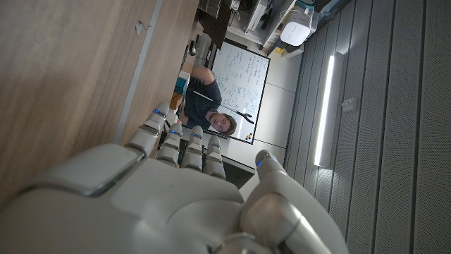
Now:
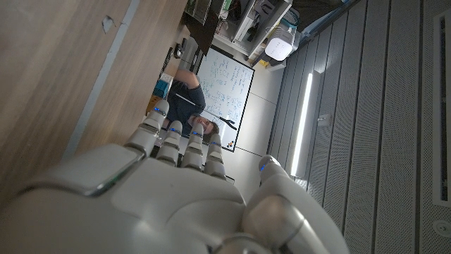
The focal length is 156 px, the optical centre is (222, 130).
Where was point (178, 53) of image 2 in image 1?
[193, 50]
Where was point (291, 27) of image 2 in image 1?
[308, 8]
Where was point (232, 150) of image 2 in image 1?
[251, 142]
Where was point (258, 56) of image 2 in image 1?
[273, 44]
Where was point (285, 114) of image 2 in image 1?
[305, 102]
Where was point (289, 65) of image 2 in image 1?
[307, 50]
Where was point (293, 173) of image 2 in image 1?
[317, 164]
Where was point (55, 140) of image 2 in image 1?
[107, 129]
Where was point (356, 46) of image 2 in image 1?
[385, 19]
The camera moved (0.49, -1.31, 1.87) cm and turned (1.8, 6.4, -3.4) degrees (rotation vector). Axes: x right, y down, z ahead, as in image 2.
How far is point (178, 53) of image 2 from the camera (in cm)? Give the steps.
Match in image 1: (193, 50)
Lens distortion: small, but non-square pixels can throw off triangulation
Depth ≈ 92.8 cm
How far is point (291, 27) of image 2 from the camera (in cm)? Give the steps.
Match in image 1: (308, 8)
Lens distortion: small, but non-square pixels can throw off triangulation
Depth ≈ 187.8 cm
